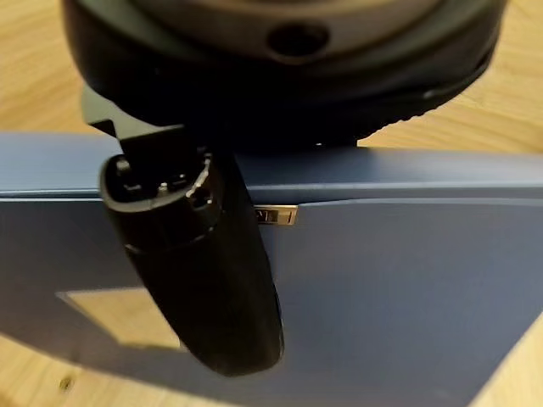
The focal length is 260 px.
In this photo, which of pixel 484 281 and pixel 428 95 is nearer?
pixel 428 95

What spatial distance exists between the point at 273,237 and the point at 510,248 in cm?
8.7

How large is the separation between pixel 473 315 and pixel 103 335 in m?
0.20

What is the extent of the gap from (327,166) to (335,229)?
2.2 centimetres

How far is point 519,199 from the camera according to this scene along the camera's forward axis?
0.272 feet

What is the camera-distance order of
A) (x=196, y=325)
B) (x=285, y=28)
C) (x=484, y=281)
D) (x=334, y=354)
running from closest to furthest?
1. (x=285, y=28)
2. (x=196, y=325)
3. (x=484, y=281)
4. (x=334, y=354)

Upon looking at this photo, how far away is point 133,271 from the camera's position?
0.11 meters

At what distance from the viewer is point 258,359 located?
85 millimetres

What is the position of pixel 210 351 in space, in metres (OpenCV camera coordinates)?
(-0.018, 0.043, 0.078)

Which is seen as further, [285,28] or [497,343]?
[497,343]

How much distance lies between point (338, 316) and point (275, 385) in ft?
0.28

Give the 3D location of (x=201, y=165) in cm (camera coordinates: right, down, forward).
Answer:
(-1.6, -1.1, 6.2)

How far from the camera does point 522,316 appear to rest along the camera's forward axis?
0.11 m

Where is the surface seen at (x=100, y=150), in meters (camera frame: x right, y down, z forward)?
(-0.068, -0.024, 0.104)

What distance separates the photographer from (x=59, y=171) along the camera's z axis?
0.10 metres

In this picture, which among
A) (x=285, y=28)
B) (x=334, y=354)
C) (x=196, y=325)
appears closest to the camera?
(x=285, y=28)

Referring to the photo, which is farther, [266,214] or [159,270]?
[266,214]

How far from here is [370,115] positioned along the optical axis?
2.55 inches

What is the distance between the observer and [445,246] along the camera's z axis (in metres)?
0.10

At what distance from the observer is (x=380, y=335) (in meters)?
0.12

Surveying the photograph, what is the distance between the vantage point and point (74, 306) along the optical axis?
13.8 cm

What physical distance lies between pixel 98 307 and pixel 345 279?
0.13 metres

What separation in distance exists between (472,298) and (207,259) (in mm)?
109
